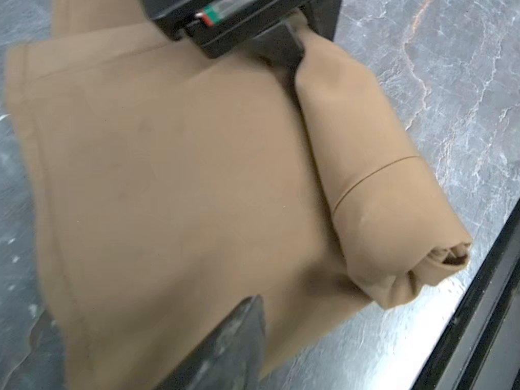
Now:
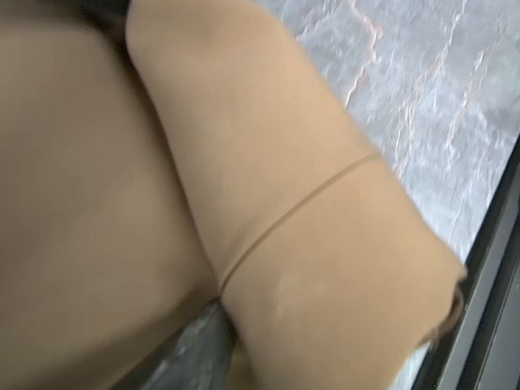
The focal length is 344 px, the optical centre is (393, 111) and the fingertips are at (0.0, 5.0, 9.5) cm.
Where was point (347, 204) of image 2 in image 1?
[401, 175]
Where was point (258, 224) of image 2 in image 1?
[355, 178]
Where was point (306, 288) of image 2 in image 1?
[376, 212]
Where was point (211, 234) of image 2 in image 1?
[330, 183]
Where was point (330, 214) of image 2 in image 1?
[392, 178]
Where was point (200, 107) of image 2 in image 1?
[328, 118]
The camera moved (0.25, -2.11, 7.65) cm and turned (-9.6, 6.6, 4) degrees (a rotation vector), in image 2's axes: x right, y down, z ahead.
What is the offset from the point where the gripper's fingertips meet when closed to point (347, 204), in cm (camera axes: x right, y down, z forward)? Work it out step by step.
Match in image 1: (401, 175)
Lens distortion: small
Without the rotation = (401, 175) rotated by (9.6, -6.6, -4) degrees = (364, 117)
Disparity in y = 117 - 204 = -87 px
Pixels from centre = 117 - 111 = 6 px
Depth = (focal length * move down - pixels from centre * move ahead) / disparity = (344 * (-2.11) - 6 * 7.65) / (-87) = (-725.84 - 45.9) / (-87) = -771.74 / (-87) = 8.9 cm
Right of the camera: about -1.2 cm
Down from the camera: about 2.2 cm
From the fingertips = (right, down, depth) - fingertips = (-1.2, 2.2, 8.9) - (0.0, 5.0, 9.5) = (-1.2, -2.8, -0.6) cm
Is that point where the fingertips would close? no
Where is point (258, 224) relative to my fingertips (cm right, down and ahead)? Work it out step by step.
Match in image 1: (355, 178)
Lens distortion: small
Without the rotation = (355, 178) rotated by (9.6, -6.6, -4) degrees = (318, 124)
Disparity in y = 124 - 224 = -100 px
Pixels from centre = 124 - 111 = 13 px
Depth = (focal length * move down - pixels from centre * move ahead) / disparity = (344 * (-2.11) - 13 * 7.65) / (-100) = (-725.84 - 99.45) / (-100) = -825.29 / (-100) = 8.3 cm
Right of the camera: about -3.2 cm
Down from the camera: about 2.5 cm
From the fingertips = (right, down, depth) - fingertips = (-3.2, 2.5, 8.3) - (0.0, 5.0, 9.5) = (-3.2, -2.5, -1.2) cm
Is that point where the fingertips would close? no
